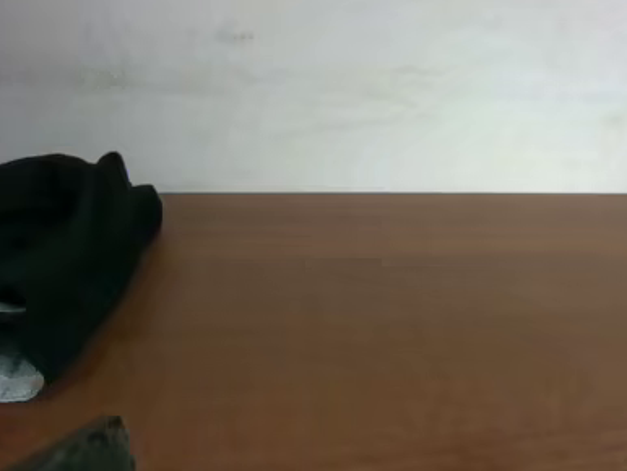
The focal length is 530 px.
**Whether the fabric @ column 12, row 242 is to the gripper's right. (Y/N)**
N

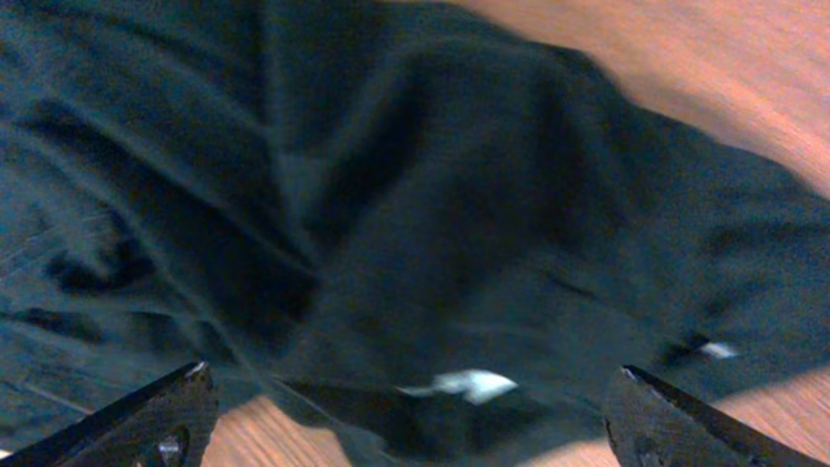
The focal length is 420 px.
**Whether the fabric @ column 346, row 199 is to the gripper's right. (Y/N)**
N

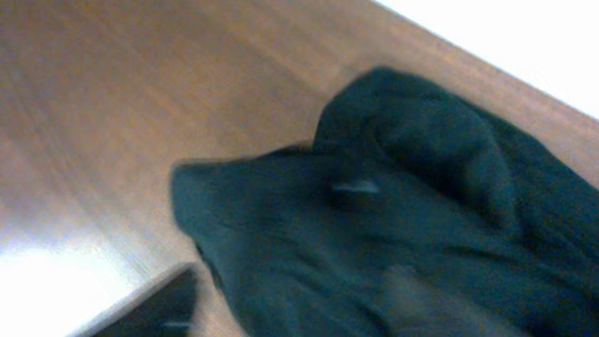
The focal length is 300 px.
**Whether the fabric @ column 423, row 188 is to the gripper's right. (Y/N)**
Y

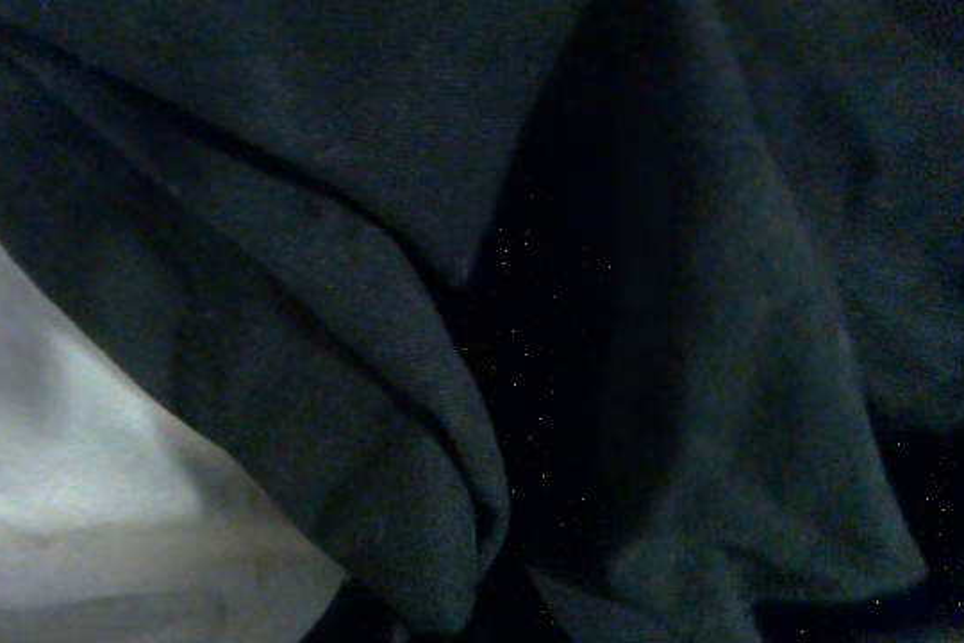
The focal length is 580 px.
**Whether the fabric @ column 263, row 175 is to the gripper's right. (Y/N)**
N

